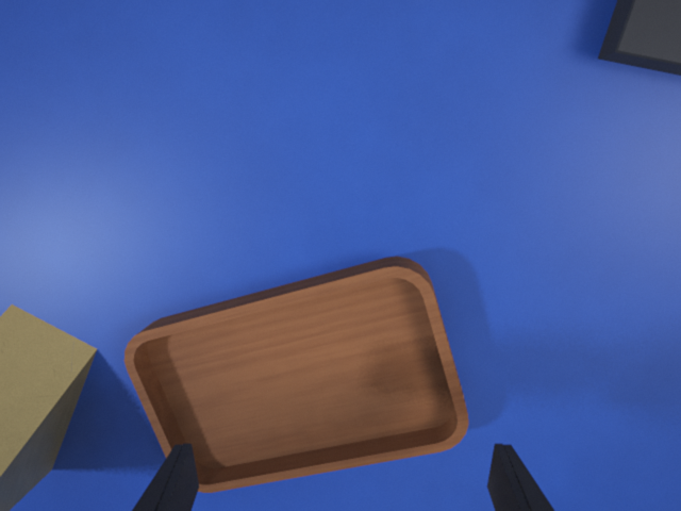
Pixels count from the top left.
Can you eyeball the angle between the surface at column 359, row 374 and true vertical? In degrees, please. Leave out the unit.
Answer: 90
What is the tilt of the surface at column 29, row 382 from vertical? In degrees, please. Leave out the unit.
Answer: 44
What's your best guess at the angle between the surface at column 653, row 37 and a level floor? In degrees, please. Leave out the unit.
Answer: 0
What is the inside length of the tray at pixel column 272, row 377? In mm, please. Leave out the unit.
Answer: 112
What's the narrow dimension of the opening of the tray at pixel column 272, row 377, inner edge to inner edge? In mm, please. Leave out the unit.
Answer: 65
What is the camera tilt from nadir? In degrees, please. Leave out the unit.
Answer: 17
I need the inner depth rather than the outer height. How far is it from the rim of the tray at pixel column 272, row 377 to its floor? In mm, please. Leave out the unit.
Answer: 10
